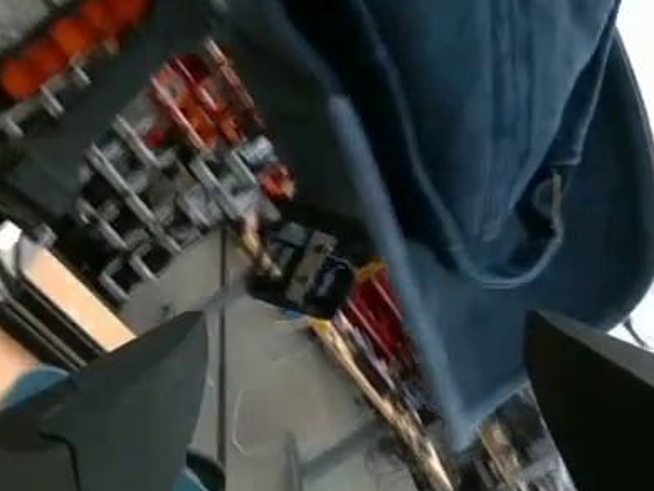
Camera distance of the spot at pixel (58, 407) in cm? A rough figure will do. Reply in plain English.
The scene depth at the spot at pixel (58, 407) is 6 cm.
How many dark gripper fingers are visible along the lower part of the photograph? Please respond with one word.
Two
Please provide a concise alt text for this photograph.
Blue hat before a blurred, cluttered workspace
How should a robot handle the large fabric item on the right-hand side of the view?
It should be grasped gently by its edge, so that the soft material is not crushed or stretched.
